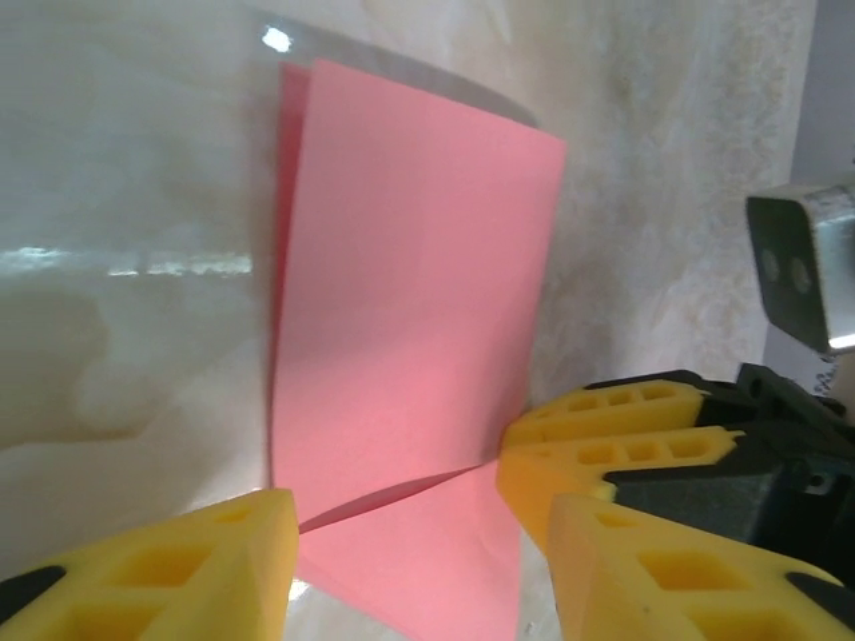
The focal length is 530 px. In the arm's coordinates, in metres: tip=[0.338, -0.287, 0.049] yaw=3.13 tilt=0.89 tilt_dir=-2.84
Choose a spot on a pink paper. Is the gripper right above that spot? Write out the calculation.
Pink paper: at (429, 561)
Spot straight below the gripper: (303, 458)
Error right in the picture ≈ 0.042 m
Error up in the picture ≈ -0.049 m
Picture right, in the arm's axes = (cos(yaw), sin(yaw)) = (cos(3.13), sin(3.13)) = (-1.000, 0.012)
Picture up, in the arm's axes = (-sin(yaw), cos(yaw)) = (-0.012, -1.000)
Move = error right * picture right + error up * picture up = 0.042 * (-1.000, 0.012) + (-0.049) * (-0.012, -1.000) = (-0.041, 0.050) m
New position = tip + move = (0.338, -0.287) + (-0.041, 0.050) = (0.297, -0.237) m
Distance to move = sqrt((-0.041)^2 + 0.050^2) = 0.065 m
Lined up (within 0.02 m)? 0.065 >= 0.02, so no
